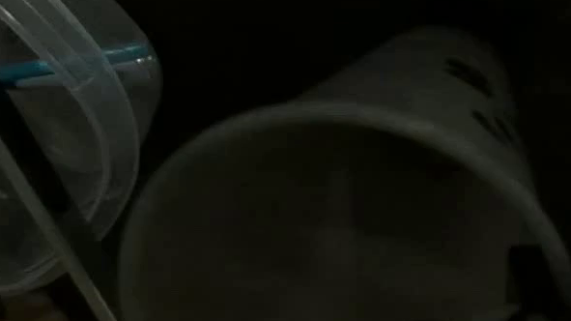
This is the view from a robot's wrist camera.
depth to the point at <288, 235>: 224mm
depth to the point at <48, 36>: 290mm
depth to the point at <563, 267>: 137mm
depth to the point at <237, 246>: 207mm
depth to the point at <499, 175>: 133mm
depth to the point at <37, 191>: 297mm
